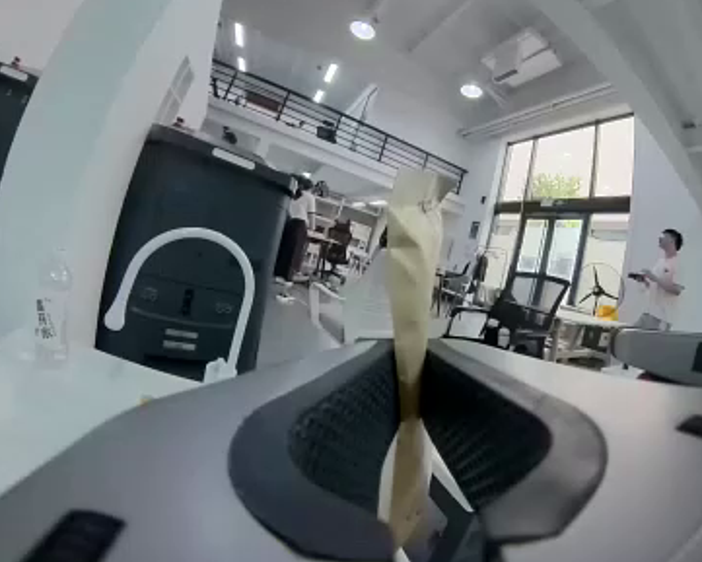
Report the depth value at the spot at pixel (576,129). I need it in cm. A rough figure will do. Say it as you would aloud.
Four hundred nineteen centimetres.

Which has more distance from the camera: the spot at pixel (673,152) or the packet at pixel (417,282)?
The spot at pixel (673,152).

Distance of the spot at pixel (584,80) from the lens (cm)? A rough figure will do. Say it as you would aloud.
Three hundred thirty-four centimetres.

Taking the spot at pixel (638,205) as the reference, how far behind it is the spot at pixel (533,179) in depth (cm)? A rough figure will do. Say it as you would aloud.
Two hundred five centimetres.

